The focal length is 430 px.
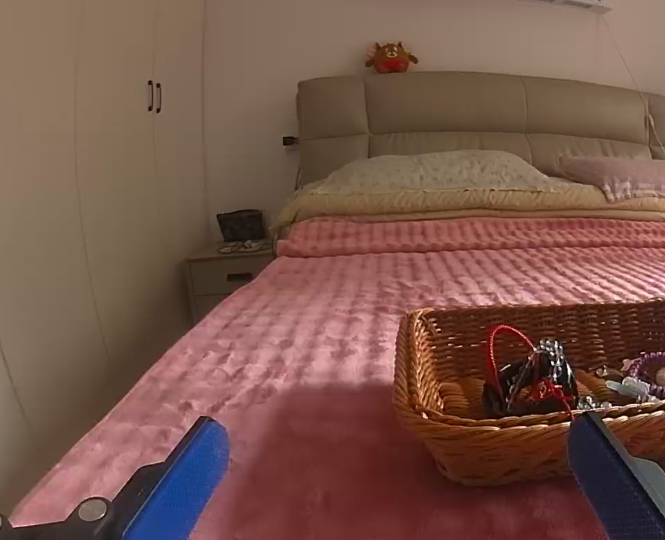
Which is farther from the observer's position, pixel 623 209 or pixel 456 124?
pixel 456 124

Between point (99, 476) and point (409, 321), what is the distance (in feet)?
0.89

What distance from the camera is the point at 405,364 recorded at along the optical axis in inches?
10.17

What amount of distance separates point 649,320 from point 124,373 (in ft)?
4.63

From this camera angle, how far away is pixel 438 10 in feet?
5.48

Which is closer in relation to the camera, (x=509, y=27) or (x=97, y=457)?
(x=97, y=457)

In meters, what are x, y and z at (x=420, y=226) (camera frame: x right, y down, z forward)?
(0.220, -0.113, 1.060)

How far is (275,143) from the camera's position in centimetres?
191.6

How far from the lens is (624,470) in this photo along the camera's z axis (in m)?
0.07

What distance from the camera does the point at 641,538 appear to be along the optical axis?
0.05 m

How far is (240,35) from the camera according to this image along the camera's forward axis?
71.69 inches

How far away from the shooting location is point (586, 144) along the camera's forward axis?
1.54m

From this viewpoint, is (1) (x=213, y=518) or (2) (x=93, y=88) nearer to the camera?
(1) (x=213, y=518)

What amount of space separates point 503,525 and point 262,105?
1.98 meters

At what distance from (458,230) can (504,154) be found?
0.42 m

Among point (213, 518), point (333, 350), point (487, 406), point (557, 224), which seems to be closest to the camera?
point (213, 518)

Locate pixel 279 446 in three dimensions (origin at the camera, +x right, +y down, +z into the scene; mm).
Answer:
(-41, 123, 282)

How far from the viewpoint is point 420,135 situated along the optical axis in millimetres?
1654

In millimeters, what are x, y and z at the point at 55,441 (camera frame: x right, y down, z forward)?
(-766, 429, 896)

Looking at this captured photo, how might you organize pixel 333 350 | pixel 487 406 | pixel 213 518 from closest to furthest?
pixel 213 518 → pixel 487 406 → pixel 333 350

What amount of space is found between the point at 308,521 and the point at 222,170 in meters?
1.95

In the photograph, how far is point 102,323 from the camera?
119.6 cm

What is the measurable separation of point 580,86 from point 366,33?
39.38 inches
